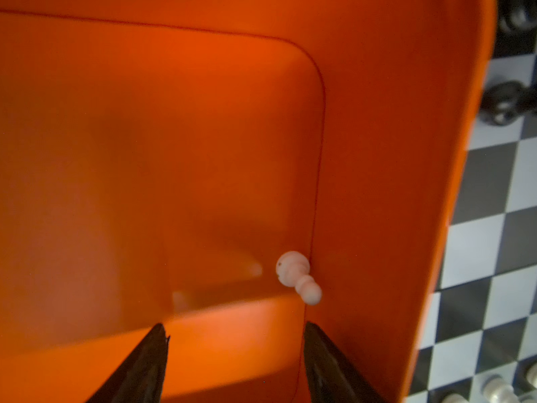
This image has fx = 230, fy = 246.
Compute the lateral displacement of the white pawn from the center of the fingertips.
[A] 1.1 inches left [B] 1.1 inches right
Answer: [B] 1.1 inches right
Where along the depth axis is the white pawn, counting from the camera?
[A] 3.7 inches [B] 2.2 inches
Answer: [A] 3.7 inches
What is the up/down distance the TCP must travel in the tool frame to align with the white pawn?
Answer: 0.8 inches up.
